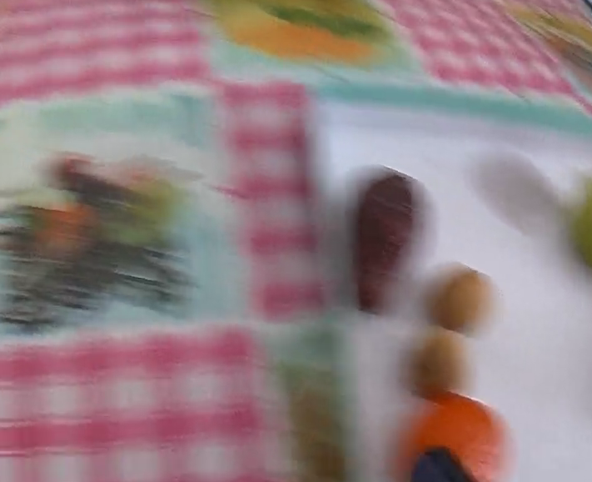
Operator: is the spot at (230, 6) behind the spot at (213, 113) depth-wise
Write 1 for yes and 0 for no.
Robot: 1
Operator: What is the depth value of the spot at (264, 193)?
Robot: 223 millimeters.
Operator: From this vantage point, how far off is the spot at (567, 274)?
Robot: 232 millimeters.
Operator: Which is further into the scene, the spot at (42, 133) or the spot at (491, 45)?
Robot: The spot at (491, 45).
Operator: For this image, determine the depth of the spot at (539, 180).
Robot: 259 millimeters.
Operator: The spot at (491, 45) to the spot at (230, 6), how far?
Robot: 172 millimeters.
